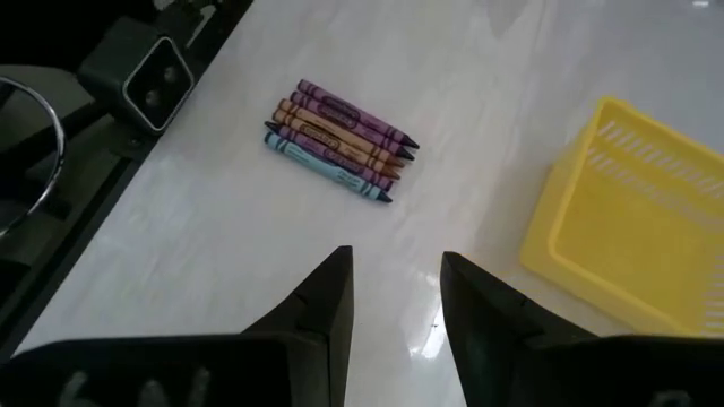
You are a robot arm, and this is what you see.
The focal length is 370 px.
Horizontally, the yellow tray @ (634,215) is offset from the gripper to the right.
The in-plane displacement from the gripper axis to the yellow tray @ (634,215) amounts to 7.1 inches to the right and 1.7 inches down.
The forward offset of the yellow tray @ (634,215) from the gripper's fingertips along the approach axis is 5.8 inches.
